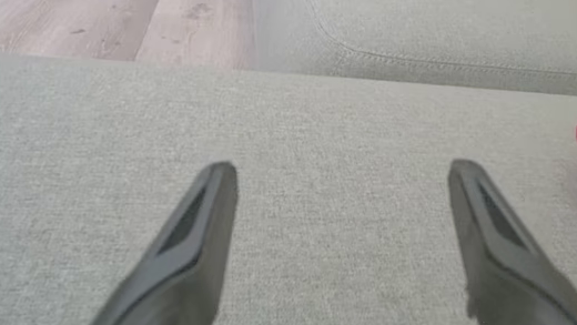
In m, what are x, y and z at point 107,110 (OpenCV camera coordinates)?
(-0.101, -0.029, 0.313)

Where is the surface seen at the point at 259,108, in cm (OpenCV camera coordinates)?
(-1.7, -3.3, 33.4)

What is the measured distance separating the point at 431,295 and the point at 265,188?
9.1cm

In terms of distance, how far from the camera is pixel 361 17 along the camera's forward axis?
61.2 cm

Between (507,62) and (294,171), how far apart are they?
16.42 inches

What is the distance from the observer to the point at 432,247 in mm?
235

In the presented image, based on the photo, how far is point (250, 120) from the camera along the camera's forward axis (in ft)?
1.04

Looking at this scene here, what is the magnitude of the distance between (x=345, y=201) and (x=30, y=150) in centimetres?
15.3

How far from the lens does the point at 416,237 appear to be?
0.24 metres

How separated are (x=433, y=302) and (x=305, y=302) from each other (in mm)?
50

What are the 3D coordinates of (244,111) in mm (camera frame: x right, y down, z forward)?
(-25, -31, 326)

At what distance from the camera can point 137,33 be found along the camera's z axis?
1.32m

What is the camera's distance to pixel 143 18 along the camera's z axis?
4.628ft

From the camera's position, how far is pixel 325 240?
23.4 cm

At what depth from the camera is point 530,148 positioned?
1.058 ft

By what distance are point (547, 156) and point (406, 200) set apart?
0.11 metres

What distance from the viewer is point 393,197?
26.3 cm
